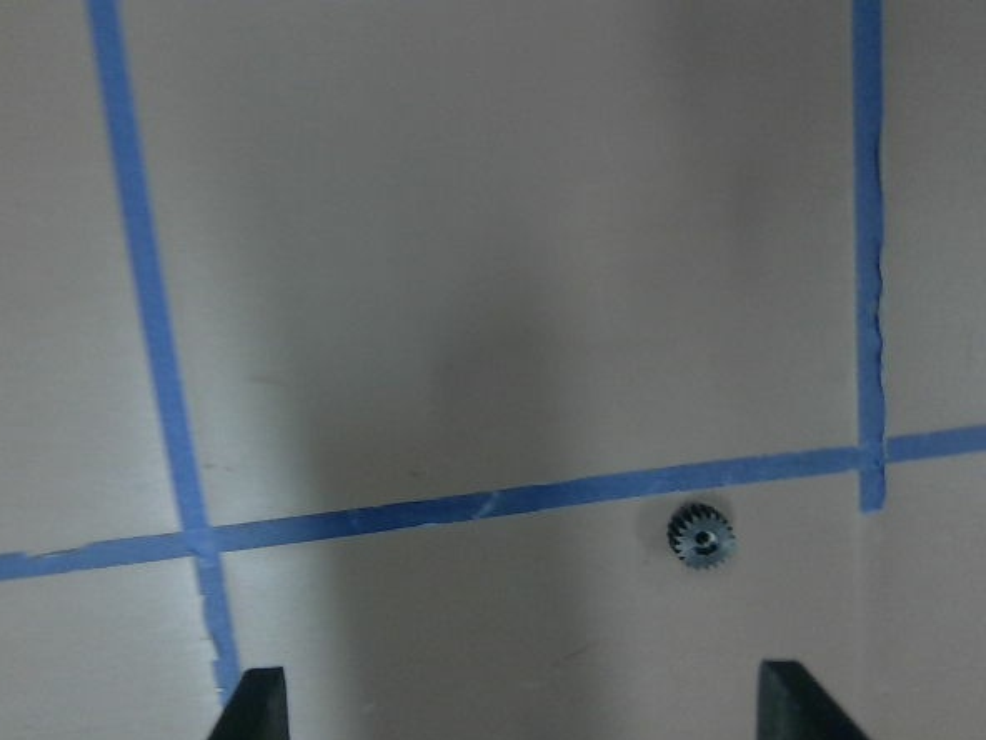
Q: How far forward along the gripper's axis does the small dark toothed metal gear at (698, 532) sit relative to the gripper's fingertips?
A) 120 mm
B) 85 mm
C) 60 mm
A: A) 120 mm
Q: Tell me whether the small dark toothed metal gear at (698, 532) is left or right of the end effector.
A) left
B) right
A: B) right
